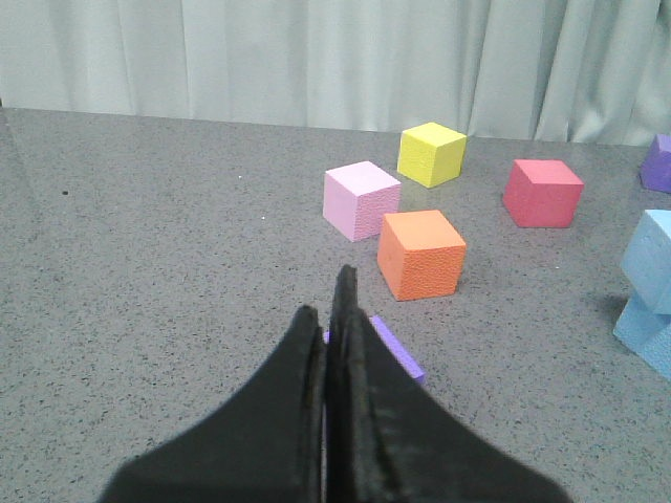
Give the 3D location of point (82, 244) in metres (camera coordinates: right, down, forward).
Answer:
(-0.258, 0.017, 0.526)

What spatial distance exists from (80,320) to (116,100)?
0.475m

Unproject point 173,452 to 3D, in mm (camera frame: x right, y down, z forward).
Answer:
(-20, 27, 62)

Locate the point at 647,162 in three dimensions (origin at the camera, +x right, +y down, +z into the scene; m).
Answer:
(0.433, -0.091, 0.723)

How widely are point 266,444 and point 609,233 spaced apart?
0.638 meters

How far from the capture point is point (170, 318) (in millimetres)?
446

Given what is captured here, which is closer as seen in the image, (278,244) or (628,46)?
(278,244)

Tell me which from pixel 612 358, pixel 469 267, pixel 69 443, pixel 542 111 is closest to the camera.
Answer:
pixel 69 443

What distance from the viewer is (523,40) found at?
0.743 m

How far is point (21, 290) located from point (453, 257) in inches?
15.30

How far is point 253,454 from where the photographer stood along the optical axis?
6.2 cm

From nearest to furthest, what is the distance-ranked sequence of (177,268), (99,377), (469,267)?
(99,377)
(177,268)
(469,267)

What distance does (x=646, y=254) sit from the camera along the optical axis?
0.412 m

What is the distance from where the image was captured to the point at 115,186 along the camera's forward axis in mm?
629

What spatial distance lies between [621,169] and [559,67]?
17.6cm

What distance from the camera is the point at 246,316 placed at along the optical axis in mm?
453

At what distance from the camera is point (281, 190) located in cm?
64.8

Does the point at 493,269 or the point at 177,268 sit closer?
the point at 177,268

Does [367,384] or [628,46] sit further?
[628,46]

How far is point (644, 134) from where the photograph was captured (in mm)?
842

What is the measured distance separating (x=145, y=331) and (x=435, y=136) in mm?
423

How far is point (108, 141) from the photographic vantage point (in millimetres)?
730

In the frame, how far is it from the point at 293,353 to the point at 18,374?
1.247 ft
